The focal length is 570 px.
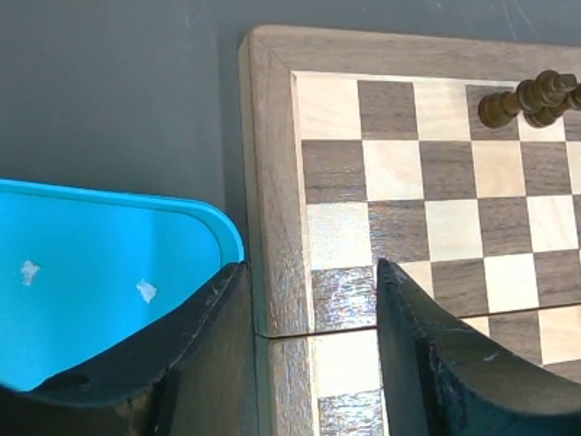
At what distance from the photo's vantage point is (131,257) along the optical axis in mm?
256

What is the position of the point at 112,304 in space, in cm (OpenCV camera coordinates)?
(-7.8, 3.8, 25.2)

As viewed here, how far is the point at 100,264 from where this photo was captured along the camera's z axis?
9.94 inches

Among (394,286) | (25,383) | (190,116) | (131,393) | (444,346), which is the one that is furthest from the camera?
(190,116)

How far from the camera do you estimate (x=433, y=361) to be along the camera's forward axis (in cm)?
8.3

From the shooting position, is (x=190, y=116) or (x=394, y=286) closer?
(x=394, y=286)

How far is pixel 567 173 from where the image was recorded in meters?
0.30

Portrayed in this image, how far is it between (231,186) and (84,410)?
23.2 cm

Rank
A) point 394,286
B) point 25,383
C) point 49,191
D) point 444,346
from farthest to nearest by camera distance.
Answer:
1. point 25,383
2. point 49,191
3. point 394,286
4. point 444,346

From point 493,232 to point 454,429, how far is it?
0.769 feet

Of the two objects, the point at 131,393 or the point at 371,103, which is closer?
the point at 131,393

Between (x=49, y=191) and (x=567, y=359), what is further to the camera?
(x=567, y=359)

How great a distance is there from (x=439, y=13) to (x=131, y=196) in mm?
213

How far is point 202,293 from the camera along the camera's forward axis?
0.393 ft

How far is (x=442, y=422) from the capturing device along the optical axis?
7.3cm

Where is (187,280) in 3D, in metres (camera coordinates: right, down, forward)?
(-0.047, 0.028, 0.262)

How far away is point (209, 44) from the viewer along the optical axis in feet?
0.91

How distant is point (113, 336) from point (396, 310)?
0.573ft

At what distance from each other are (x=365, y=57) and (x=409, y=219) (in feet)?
0.27

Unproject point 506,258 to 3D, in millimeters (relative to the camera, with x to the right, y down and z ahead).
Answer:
(110, 21, 286)

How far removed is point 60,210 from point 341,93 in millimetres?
138

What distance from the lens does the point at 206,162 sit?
0.27m

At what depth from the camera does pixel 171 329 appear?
0.322 feet
